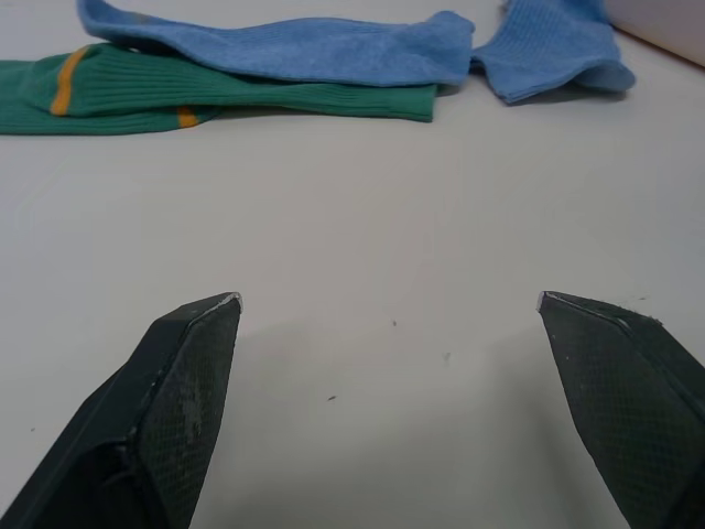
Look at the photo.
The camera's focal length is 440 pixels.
Q1. Range to the surface at 498,64?
A. 244 millimeters
B. 56 millimeters
C. 149 millimeters
D. 91 millimeters
A1. A

Q2. Estimate the extra distance from the camera to the socks near 275,50 compared with the surface at 599,385.
A. 79 millimeters
B. 158 millimeters
C. 317 millimeters
A2. B

Q3. How far is the surface at 498,64 located from the socks near 275,50?
A. 255 millimeters
B. 125 millimeters
A3. B

Q4. What is the distance between the camera and the surface at 180,121?
A. 209 millimeters
B. 315 millimeters
A4. A

Q5. I'd like the distance from the camera to the surface at 284,121.
A. 456 millimeters
B. 213 millimeters
A5. B

Q6. The surface at 179,380 is how far from the camera?
A. 141 millimeters
B. 66 millimeters
A6. B

Q7. How far from the camera would you say the surface at 76,63 is?
A. 202 millimeters
B. 131 millimeters
A7. A

